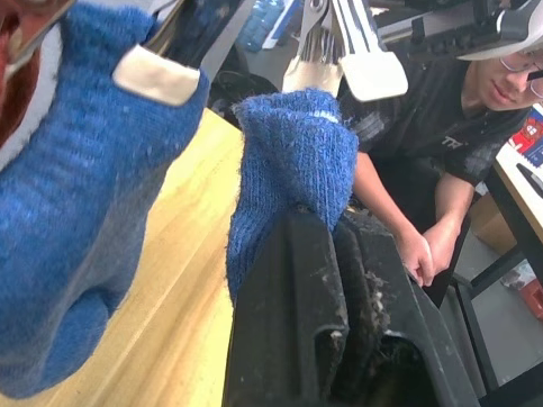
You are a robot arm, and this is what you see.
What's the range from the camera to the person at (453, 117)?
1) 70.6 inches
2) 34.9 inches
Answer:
2) 34.9 inches
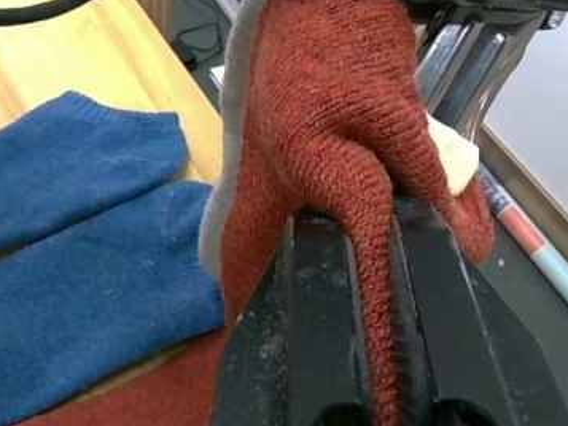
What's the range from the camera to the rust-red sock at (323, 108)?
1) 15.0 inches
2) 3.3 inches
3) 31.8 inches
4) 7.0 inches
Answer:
2) 3.3 inches
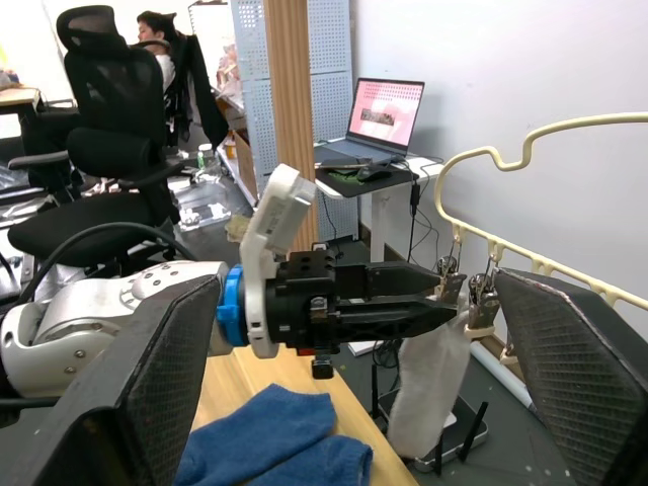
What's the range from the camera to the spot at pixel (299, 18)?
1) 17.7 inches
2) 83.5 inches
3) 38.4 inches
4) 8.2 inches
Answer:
1) 17.7 inches
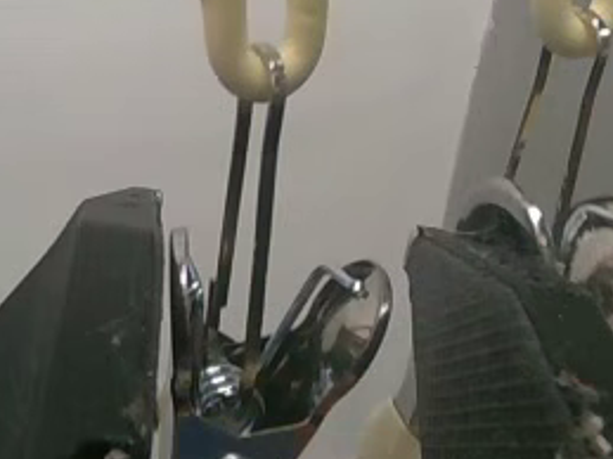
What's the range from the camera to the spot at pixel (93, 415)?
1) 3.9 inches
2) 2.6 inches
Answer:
2) 2.6 inches
